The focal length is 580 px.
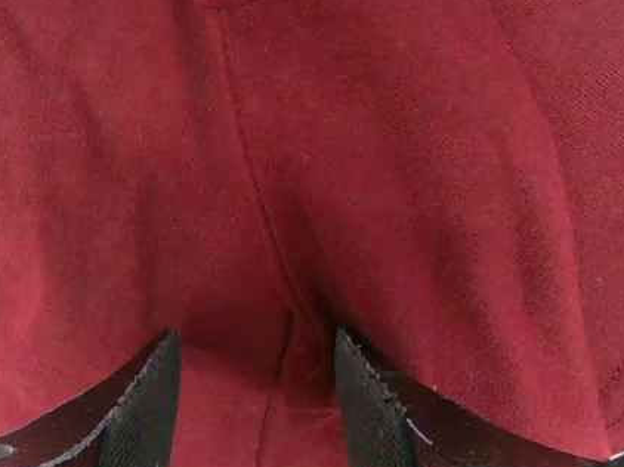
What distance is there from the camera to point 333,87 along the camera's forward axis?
122mm

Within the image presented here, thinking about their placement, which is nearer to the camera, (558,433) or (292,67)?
(292,67)

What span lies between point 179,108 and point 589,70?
3.33 inches

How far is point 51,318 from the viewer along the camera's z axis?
0.142 metres

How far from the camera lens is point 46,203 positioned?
0.133m

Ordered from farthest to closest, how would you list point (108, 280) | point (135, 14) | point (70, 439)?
1. point (108, 280)
2. point (135, 14)
3. point (70, 439)

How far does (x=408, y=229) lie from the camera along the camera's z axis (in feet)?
0.427

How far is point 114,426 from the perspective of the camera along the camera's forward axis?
85mm

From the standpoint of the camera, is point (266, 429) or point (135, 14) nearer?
point (135, 14)

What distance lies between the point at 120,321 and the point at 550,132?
10.9 centimetres

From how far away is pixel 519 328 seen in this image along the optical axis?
0.454 feet

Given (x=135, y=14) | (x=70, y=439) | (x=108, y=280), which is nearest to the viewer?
(x=70, y=439)

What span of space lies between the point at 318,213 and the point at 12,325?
86 millimetres

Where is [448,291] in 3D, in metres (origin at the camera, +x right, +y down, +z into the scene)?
(0.031, 0.013, 0.135)

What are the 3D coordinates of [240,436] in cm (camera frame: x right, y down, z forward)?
(-2.0, 5.6, 15.6)

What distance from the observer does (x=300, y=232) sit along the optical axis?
13.3 centimetres

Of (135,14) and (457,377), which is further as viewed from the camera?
(457,377)

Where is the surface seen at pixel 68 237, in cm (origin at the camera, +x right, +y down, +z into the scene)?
(-5.9, 0.1, 13.6)

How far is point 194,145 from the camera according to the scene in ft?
0.423

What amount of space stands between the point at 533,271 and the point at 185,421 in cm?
9.7

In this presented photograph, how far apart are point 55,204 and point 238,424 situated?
0.245 feet

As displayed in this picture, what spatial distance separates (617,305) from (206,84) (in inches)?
4.24

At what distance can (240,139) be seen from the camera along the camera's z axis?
12.6cm
